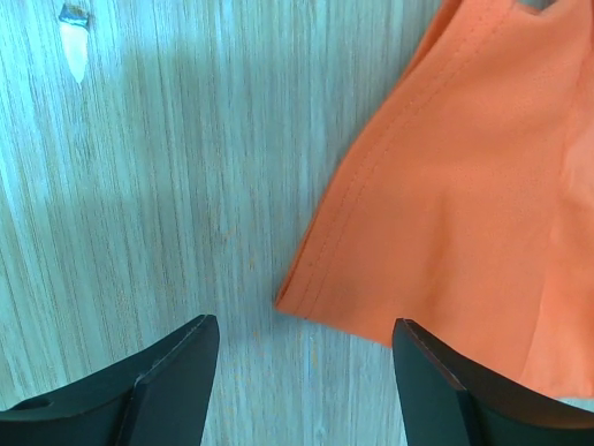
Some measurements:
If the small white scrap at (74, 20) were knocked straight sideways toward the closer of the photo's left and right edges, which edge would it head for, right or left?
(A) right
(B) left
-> (B)
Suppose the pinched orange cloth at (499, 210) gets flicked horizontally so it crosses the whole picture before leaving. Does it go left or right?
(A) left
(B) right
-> (A)
